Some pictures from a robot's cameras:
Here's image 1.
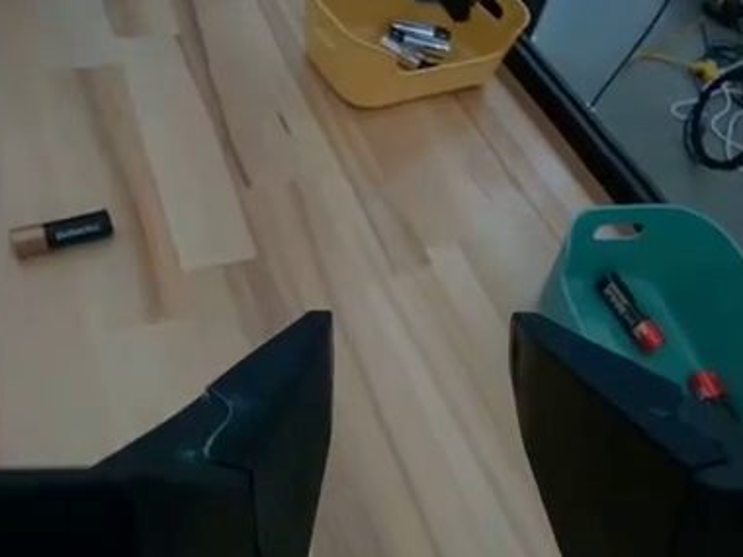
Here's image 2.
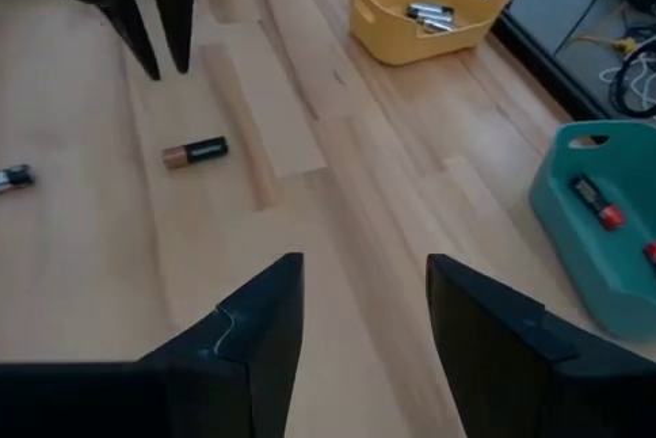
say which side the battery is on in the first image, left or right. right
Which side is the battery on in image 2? left
